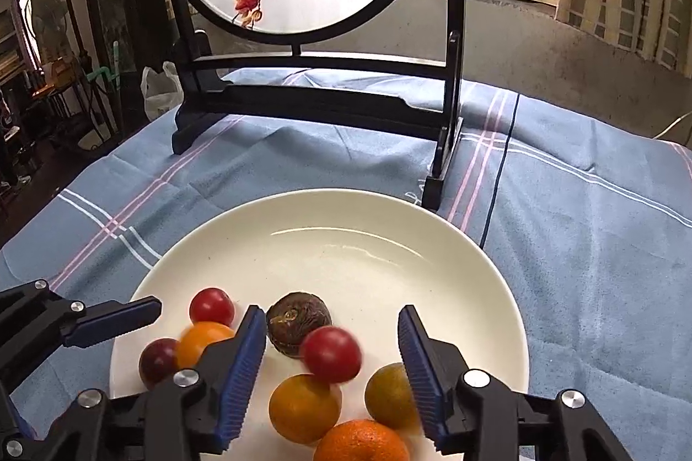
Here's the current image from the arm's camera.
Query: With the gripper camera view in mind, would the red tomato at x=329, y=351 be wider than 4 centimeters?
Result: No
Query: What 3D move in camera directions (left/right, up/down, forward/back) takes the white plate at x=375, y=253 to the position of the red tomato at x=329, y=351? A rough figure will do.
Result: Left: 3 centimeters / down: 4 centimeters / back: 9 centimeters
